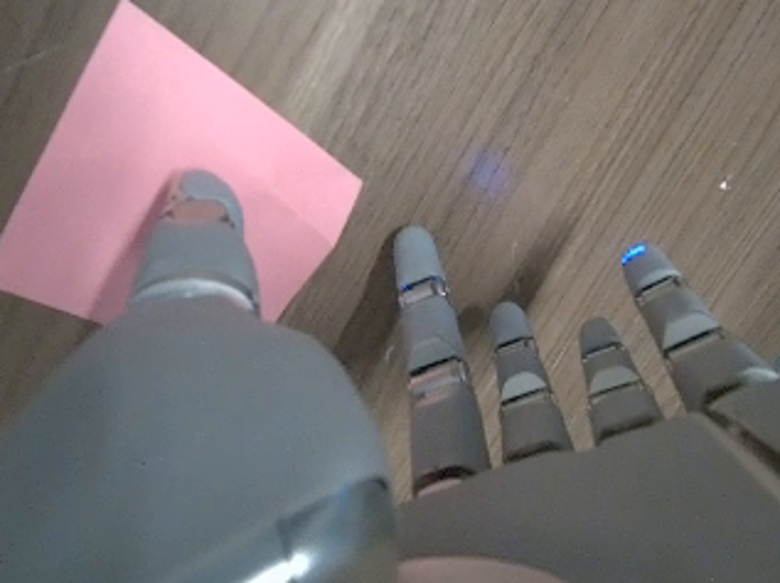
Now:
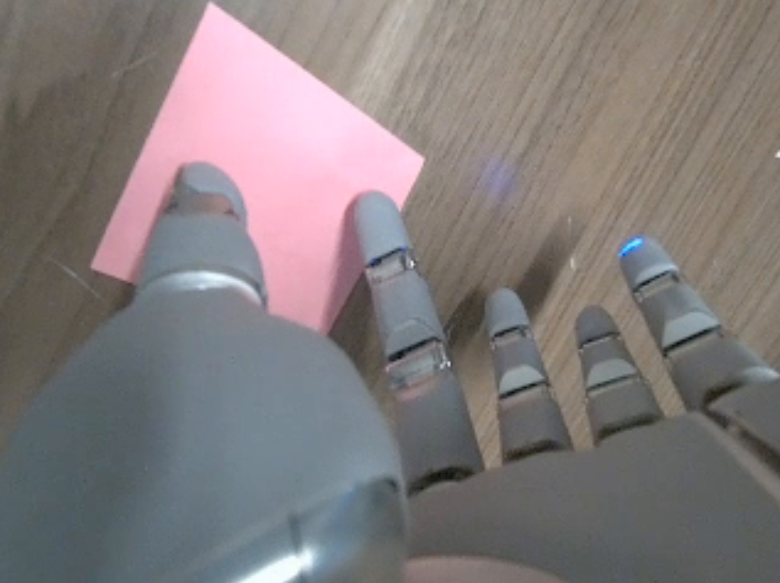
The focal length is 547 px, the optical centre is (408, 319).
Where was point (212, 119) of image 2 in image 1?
[123, 126]
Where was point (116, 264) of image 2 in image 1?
[9, 278]
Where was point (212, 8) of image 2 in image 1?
[125, 3]
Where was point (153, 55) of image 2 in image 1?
[55, 50]
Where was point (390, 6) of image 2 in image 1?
[328, 13]
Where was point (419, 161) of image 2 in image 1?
[356, 180]
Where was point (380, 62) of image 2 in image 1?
[316, 73]
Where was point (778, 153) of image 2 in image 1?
[722, 185]
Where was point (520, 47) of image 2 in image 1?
[468, 66]
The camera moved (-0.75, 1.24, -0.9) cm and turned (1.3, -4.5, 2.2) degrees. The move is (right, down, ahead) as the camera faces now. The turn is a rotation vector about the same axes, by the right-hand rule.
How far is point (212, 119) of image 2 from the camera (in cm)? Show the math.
In image 1: (123, 126)
Lens distortion: small, but non-square pixels can throw off triangulation
Depth ≈ 15.8 cm
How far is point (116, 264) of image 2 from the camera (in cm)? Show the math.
In image 1: (9, 278)
Lens distortion: small
Corrected for the turn = (9, 278) rotated by (-1.3, 4.5, -2.2) degrees = (71, 306)
Parallax in x = 71 - 116 = -45 px
Pixels from centre = 71 - 408 = -337 px
Depth = (focal length · move right - pixels from centre · move ahead) / parallax = (547 · (-0.75) - (-337) · (-0.9)) / (-45) = (-410.25 - 303.3) / (-45) = -713.55 / (-45) = 15.9 cm
